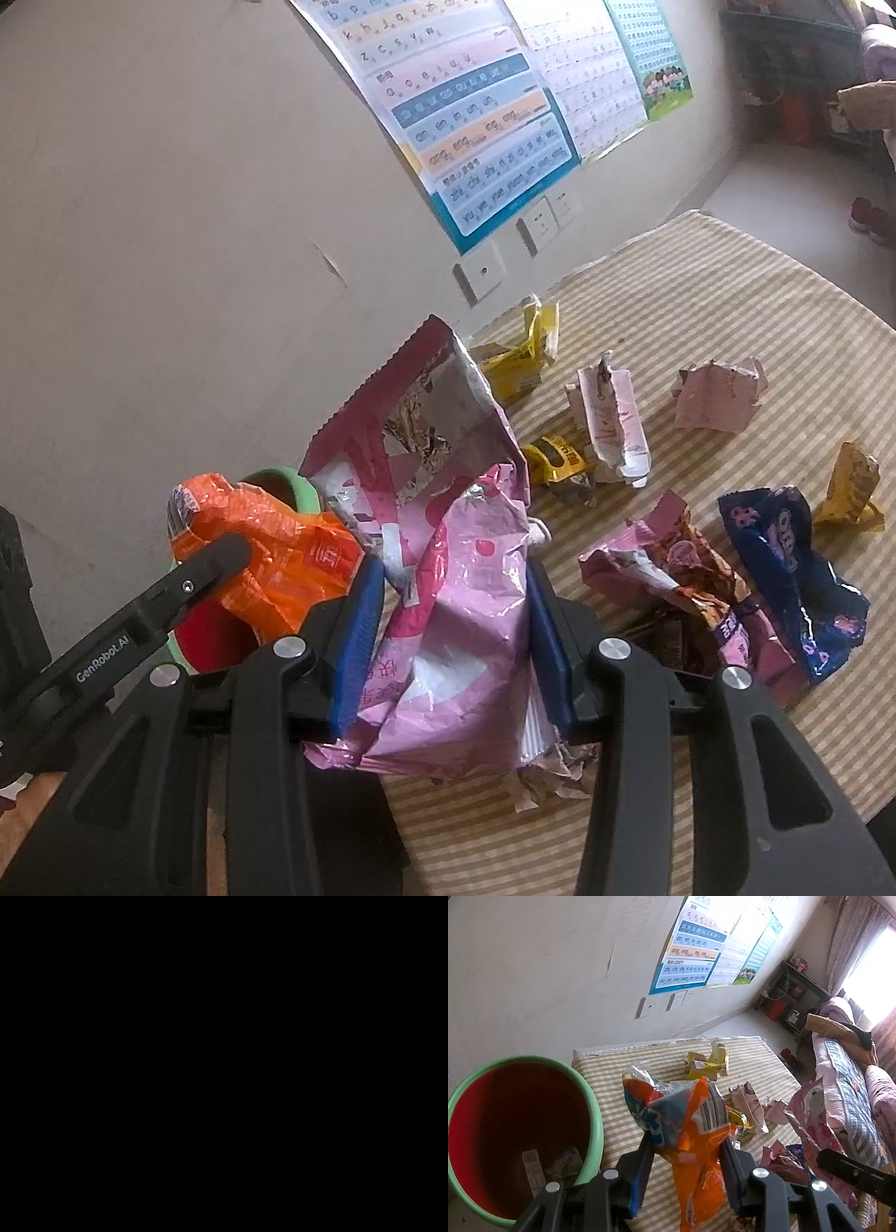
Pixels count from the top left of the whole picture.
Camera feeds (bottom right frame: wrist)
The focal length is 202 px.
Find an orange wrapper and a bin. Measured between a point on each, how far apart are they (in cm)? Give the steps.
Orange wrapper: at (698, 1141), depth ~ 9.4 cm
Bin: at (590, 1105), depth ~ 22.2 cm
Gap across the image ~ 12.1 cm
Depth gap = 22.2 - 9.4 = 12.8 cm
Total distance = sqrt(gap across the image**2 + depth gap**2) = sqrt(12.1**2 + 12.8**2) = 17.6 cm
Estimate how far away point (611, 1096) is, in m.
0.283
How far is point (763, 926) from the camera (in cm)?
85.5
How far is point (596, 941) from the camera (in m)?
0.330
